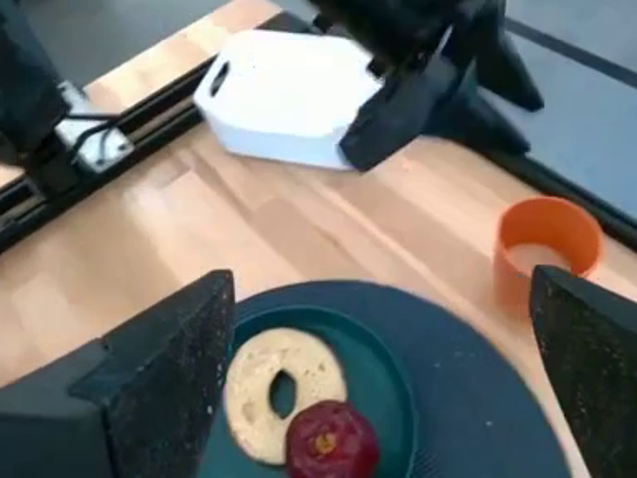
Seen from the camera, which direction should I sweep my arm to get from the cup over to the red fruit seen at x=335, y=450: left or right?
Left
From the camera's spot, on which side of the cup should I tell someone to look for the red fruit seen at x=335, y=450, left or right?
Left
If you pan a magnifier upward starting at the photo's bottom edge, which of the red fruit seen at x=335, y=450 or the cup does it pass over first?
The red fruit
